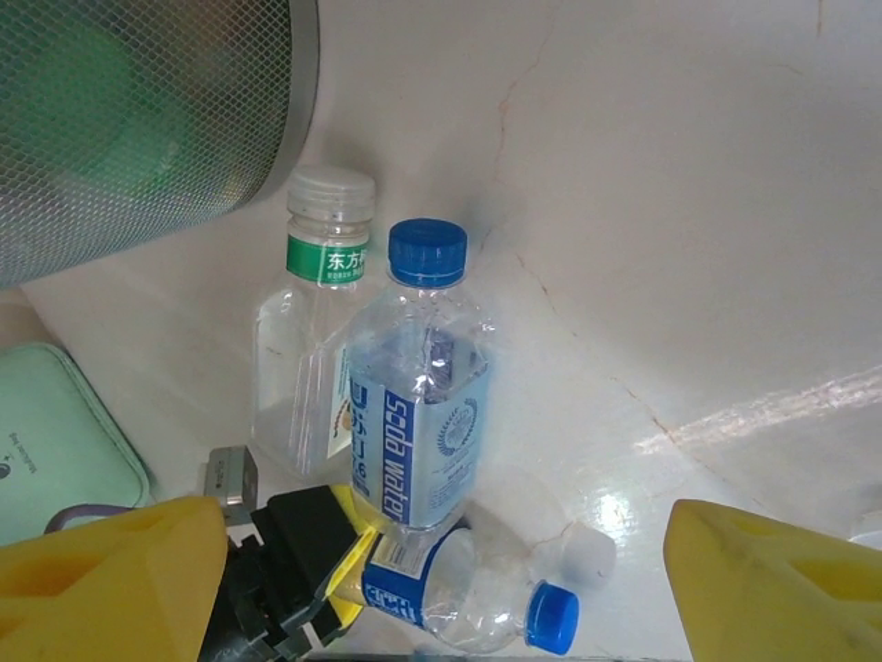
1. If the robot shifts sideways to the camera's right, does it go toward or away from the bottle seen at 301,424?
Away from
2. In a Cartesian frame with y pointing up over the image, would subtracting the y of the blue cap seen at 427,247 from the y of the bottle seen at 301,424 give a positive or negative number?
Negative
